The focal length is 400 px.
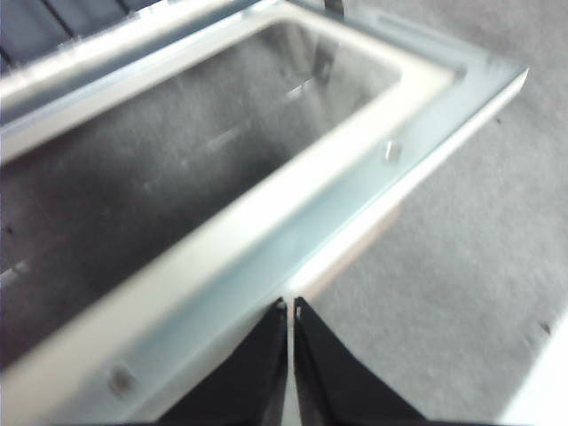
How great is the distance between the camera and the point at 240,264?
0.141 meters

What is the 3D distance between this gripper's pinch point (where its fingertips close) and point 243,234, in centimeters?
3.9

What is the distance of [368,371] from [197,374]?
6.4 cm

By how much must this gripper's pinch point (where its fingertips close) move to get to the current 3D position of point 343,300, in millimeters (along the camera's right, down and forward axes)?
(31, 24, 127)

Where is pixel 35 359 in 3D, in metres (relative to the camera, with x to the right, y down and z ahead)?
(-0.084, 0.049, 0.134)

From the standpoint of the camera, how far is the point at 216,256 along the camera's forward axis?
146mm

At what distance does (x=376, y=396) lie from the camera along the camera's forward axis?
7.2 centimetres

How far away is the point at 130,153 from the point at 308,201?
14.2 centimetres

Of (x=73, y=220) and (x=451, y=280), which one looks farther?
(x=451, y=280)

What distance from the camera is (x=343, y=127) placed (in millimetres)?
182

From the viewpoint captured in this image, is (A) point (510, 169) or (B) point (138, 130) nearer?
(B) point (138, 130)

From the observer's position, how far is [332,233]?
5.66 inches

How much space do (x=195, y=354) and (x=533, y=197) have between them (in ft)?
0.995

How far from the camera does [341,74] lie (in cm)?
24.8

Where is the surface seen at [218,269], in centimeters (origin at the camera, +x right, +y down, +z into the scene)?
(-2.5, 2.0, 14.2)

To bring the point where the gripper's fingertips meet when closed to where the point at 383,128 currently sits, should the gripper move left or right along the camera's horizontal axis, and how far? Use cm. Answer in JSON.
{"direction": "right", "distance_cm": 4.0}

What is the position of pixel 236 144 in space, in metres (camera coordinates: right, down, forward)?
(-0.036, -0.046, 0.264)

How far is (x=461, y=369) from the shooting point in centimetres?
25.6

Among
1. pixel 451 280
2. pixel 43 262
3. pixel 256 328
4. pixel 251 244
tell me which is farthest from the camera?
pixel 451 280

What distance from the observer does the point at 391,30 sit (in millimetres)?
225

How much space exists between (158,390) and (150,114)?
0.609 feet

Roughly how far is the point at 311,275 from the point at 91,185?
15.8 centimetres

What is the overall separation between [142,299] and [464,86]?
16.5 cm

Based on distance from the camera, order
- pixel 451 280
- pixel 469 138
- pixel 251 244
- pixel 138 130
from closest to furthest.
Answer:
1. pixel 251 244
2. pixel 138 130
3. pixel 451 280
4. pixel 469 138

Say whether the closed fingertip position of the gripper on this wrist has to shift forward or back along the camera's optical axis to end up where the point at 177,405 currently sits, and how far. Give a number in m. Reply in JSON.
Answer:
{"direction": "back", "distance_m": 0.053}

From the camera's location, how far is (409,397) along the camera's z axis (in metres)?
0.241
